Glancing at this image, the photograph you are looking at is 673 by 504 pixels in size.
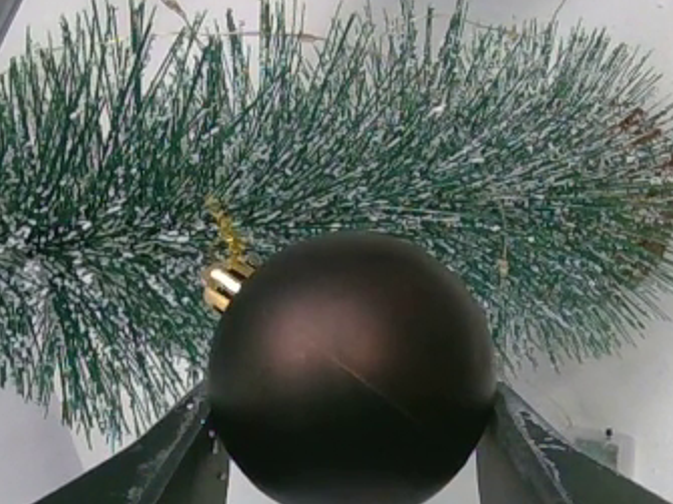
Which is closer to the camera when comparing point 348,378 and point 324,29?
point 348,378

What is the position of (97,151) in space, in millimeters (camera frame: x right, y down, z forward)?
(-55, -23, 185)

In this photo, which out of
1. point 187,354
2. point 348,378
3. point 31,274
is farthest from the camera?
point 187,354

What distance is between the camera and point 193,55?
198 mm

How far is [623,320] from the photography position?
353 mm

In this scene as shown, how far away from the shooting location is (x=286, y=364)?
4.73 inches

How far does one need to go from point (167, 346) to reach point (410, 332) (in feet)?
0.32

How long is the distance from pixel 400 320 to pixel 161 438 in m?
0.04

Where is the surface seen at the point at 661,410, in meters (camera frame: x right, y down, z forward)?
(0.147, 0.072, 0.344)

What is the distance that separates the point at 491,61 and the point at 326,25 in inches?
9.79

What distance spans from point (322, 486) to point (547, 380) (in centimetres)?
28.5

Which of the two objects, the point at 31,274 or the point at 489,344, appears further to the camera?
the point at 31,274

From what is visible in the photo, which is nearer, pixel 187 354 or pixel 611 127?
pixel 187 354

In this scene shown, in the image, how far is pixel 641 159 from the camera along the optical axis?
29.5cm

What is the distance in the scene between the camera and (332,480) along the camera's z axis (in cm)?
12.1

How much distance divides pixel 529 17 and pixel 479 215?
0.18m

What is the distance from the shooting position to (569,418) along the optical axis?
14.81 inches

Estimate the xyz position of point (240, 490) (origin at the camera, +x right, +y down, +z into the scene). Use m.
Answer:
(-0.069, 0.173, 0.560)

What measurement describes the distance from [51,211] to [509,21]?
0.28 metres

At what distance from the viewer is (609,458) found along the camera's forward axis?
1.158 ft

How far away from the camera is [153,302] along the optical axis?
0.19m

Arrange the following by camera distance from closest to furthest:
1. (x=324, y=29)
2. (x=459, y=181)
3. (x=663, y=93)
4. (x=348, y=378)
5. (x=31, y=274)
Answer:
1. (x=348, y=378)
2. (x=31, y=274)
3. (x=459, y=181)
4. (x=663, y=93)
5. (x=324, y=29)

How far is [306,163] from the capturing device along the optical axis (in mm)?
210
